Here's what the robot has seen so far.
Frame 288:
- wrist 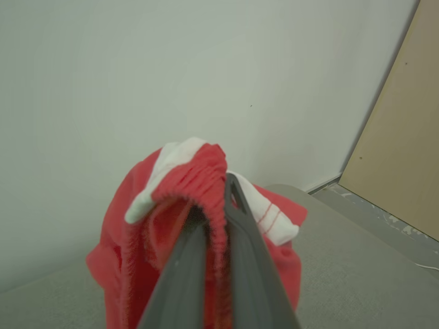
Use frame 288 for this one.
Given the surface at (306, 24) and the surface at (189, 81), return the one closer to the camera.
surface at (189, 81)
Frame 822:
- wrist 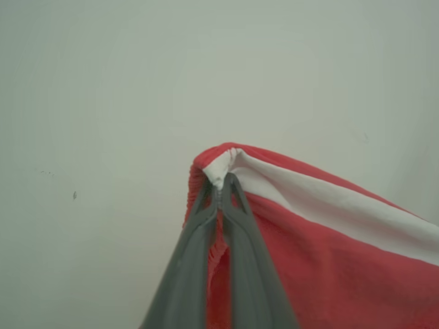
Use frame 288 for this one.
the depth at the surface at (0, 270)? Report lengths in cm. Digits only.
39.8
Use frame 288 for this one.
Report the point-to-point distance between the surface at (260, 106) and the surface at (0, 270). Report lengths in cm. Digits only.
70.7
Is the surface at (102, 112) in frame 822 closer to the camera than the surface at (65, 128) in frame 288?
yep
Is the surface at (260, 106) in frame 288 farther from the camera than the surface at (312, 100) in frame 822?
yep
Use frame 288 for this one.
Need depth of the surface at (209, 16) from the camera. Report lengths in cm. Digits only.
44.7
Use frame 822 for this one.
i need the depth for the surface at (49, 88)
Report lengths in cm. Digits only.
25.6
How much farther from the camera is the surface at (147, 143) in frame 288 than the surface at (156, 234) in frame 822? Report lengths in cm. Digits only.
16.9
